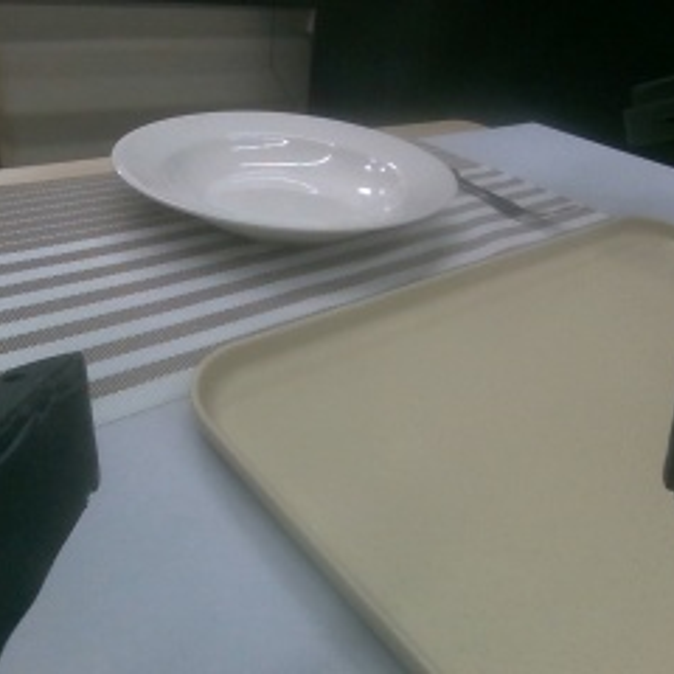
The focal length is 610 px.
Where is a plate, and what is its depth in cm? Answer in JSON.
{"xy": [299, 178], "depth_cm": 43.5}
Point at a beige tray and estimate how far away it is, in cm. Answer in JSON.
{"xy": [439, 422], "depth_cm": 23.5}
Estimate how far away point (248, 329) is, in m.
0.279
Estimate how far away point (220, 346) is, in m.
0.242
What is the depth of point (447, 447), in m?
0.223
